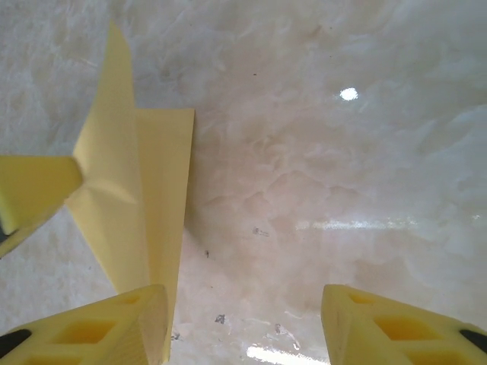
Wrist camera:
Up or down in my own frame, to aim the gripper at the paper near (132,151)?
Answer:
up
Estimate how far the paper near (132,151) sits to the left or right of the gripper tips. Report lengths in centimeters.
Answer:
left by 5.4 cm
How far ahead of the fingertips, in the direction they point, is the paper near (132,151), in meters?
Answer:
0.070 m
